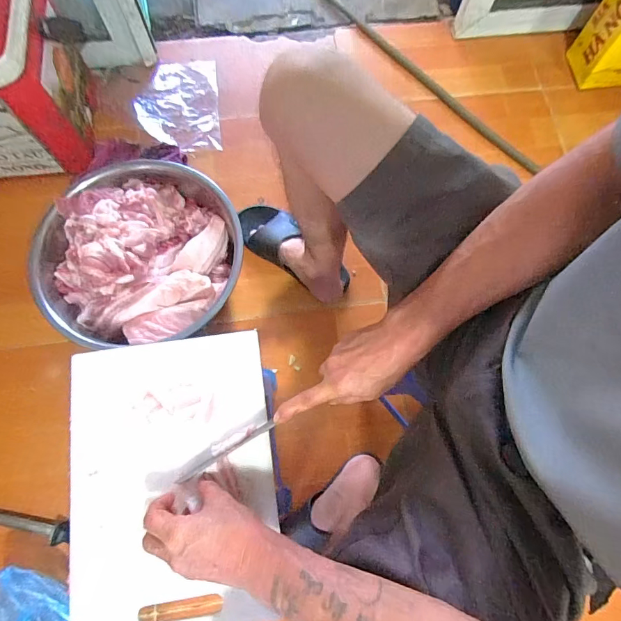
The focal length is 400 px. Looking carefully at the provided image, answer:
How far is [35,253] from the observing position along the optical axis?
2.243 ft

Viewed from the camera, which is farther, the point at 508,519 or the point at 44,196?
the point at 44,196

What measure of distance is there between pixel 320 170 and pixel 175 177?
466mm

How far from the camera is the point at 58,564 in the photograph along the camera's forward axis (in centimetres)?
66.4

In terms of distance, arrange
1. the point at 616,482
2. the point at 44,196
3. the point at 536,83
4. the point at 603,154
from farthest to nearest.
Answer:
the point at 536,83, the point at 44,196, the point at 603,154, the point at 616,482

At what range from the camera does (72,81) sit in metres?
0.778

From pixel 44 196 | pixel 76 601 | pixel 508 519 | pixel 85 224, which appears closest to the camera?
pixel 508 519

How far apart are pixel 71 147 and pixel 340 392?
0.726 meters

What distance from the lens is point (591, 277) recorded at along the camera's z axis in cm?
26.9

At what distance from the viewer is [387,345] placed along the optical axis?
42.0cm

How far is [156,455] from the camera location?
50.1 centimetres

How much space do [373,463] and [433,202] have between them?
18.19 inches

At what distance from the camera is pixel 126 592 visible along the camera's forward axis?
458 mm

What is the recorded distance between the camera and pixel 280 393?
77.4 cm

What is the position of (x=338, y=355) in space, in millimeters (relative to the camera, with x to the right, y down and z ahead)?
(32, 50, 444)

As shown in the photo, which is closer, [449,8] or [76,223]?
[76,223]

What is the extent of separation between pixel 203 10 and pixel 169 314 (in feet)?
2.813

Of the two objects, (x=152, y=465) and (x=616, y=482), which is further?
(x=152, y=465)

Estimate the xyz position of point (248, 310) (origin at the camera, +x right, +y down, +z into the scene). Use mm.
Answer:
(-127, -1, 806)

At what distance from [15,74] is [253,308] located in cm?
53.6

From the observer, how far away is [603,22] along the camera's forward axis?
87.0 cm

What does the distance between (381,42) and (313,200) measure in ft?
2.537

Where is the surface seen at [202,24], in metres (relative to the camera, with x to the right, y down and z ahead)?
(-0.285, -0.755, 1.043)
